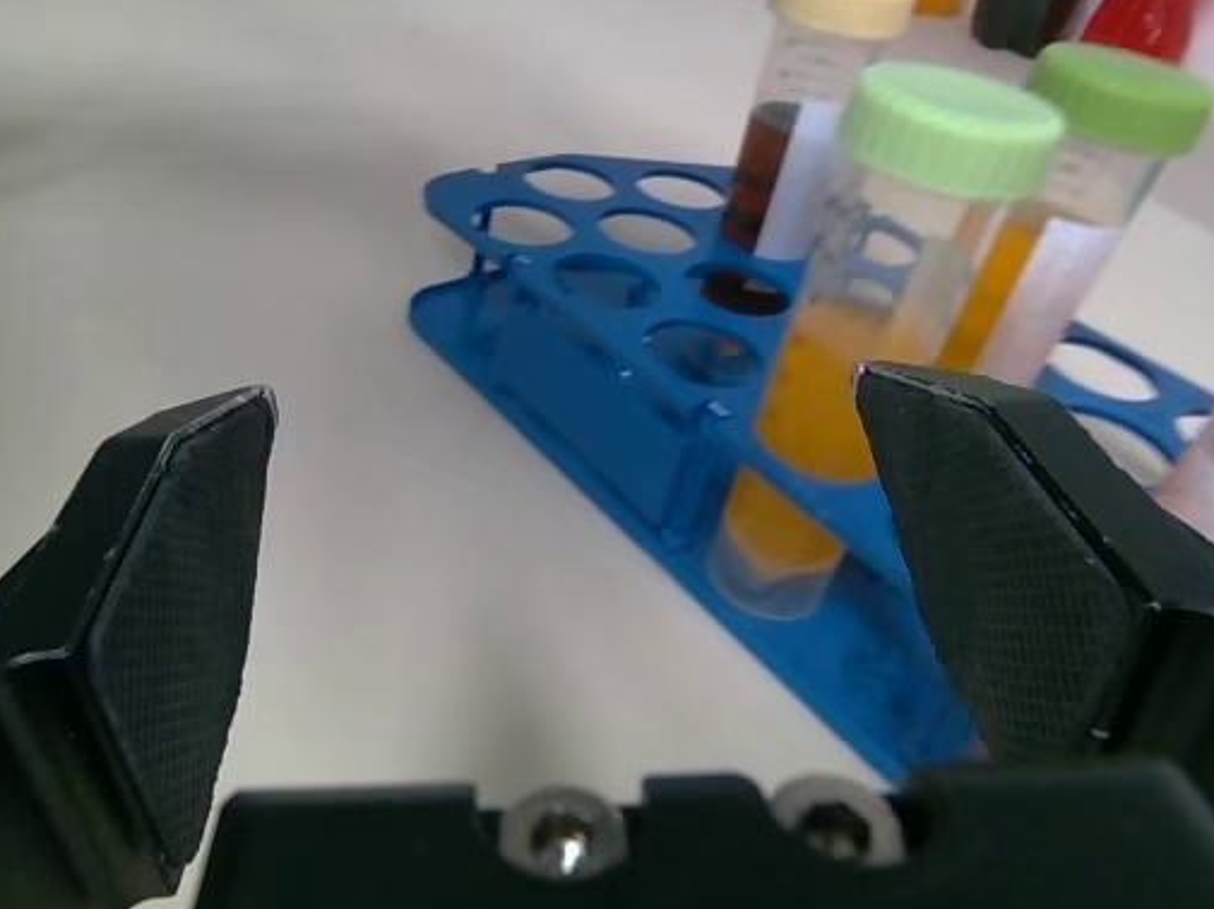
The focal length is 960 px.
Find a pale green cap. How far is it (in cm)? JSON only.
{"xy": [953, 131], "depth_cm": 14.7}
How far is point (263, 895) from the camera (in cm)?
4.5
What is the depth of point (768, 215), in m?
0.26
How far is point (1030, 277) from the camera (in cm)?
20.5
